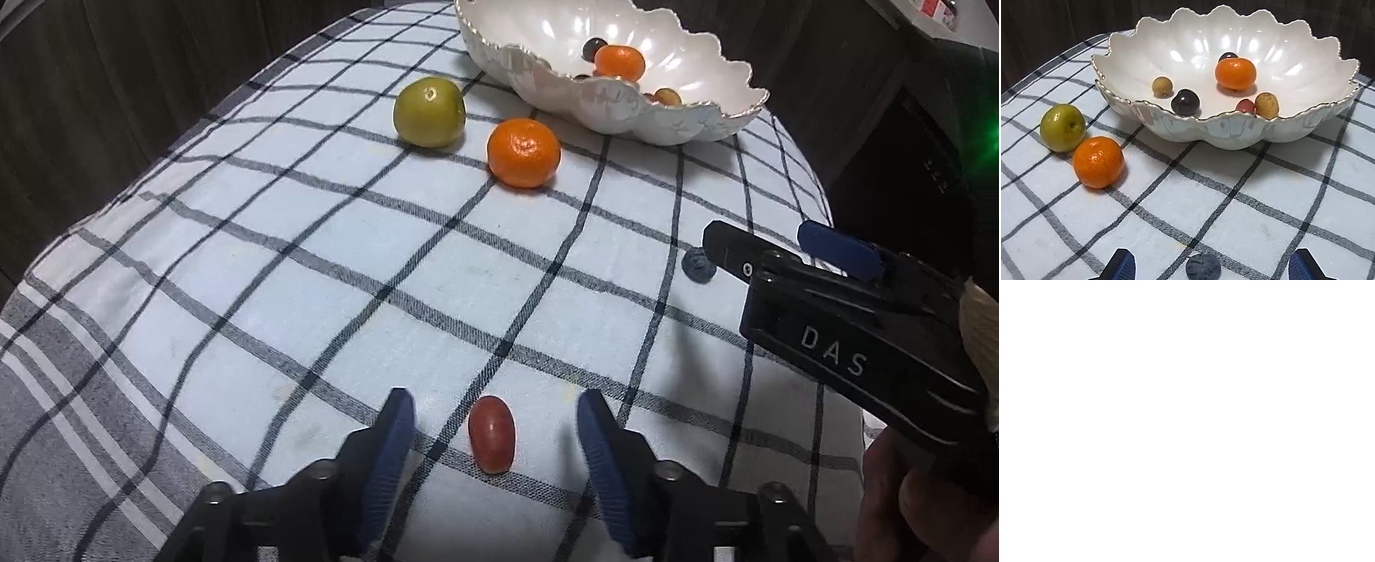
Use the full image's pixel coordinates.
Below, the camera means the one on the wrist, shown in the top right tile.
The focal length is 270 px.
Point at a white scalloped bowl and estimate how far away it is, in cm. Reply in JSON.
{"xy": [1300, 132], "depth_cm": 20.3}
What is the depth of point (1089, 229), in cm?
19.0
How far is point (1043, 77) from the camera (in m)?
0.345
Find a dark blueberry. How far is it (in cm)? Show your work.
Location: (1203, 270)
Endpoints: (1185, 270), (1221, 270)
Apparent size = 1221 - 1185 = 36 px
Real size ≈ 2.3 cm
Depth = focal length · real size / apparent size = 270 · 2.3 / 36 = 17.2 cm
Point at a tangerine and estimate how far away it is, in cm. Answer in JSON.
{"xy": [1235, 73], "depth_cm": 27.4}
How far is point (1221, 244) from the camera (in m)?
0.184
